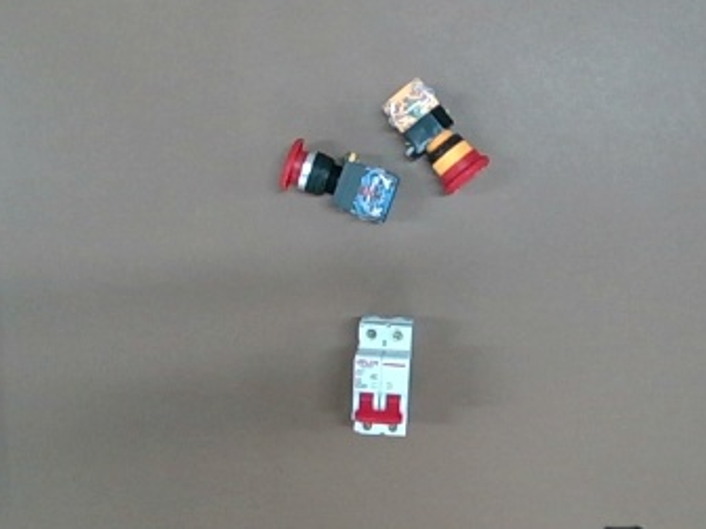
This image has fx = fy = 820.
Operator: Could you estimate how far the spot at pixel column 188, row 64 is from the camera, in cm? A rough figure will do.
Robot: The spot at pixel column 188, row 64 sits about 58 centimeters away.
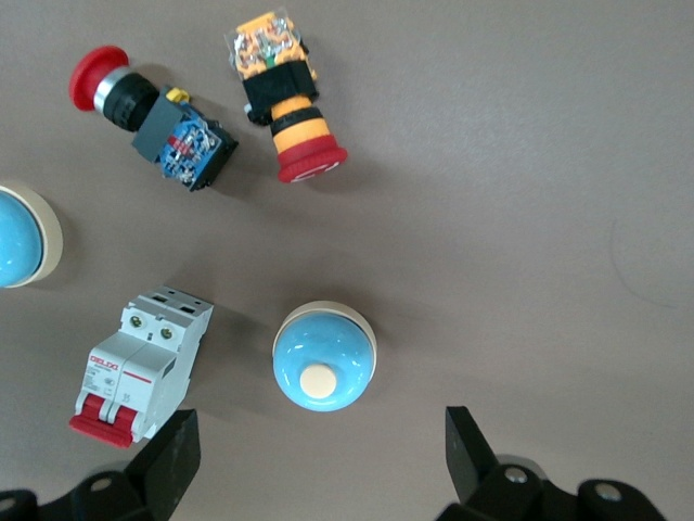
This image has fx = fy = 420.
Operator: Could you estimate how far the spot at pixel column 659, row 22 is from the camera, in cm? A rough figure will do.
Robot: The spot at pixel column 659, row 22 sits about 21 centimeters away.
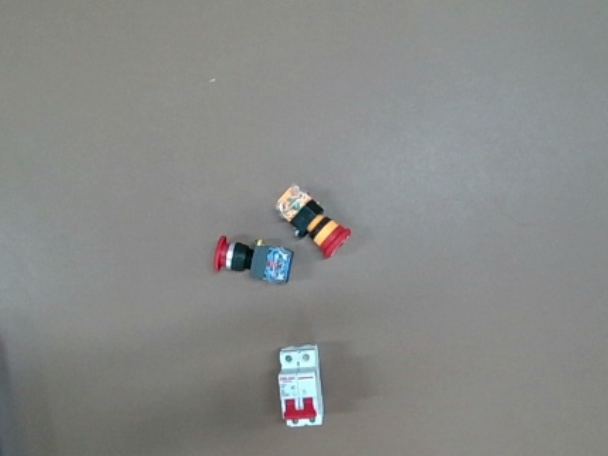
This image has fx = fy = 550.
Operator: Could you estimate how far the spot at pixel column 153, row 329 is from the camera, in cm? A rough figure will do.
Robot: The spot at pixel column 153, row 329 sits about 59 centimeters away.
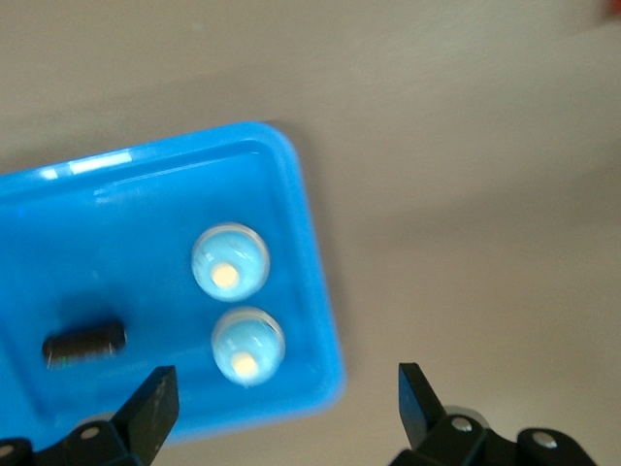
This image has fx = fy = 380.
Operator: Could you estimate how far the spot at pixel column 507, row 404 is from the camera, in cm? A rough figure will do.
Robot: The spot at pixel column 507, row 404 sits about 40 centimeters away.
